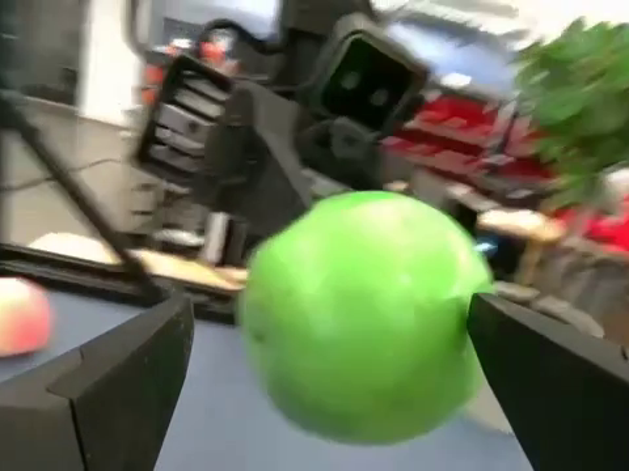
Query: Can you tell me which is farther away, point 438,143 or point 181,292?
Result: Probably point 438,143.
Query: Tell me the distance from the camera to point 49,216.
Result: Its depth is about 256 centimetres.
Query: How far are point 181,292 and point 587,229 from each other?
Result: It's about 262 centimetres.
Query: Tell me how far into the scene point 412,406 sits, measured from the camera.
Result: I'd say 11 centimetres.
Query: Not the pixel distance, the real one: how far is point 412,406 from point 49,216?
Result: Looks like 299 centimetres.
Query: What's the depth of point 64,349 in this frame?
Result: 41 centimetres.
Query: how much further back is point 76,94 compared to point 587,229
Result: By about 224 centimetres.
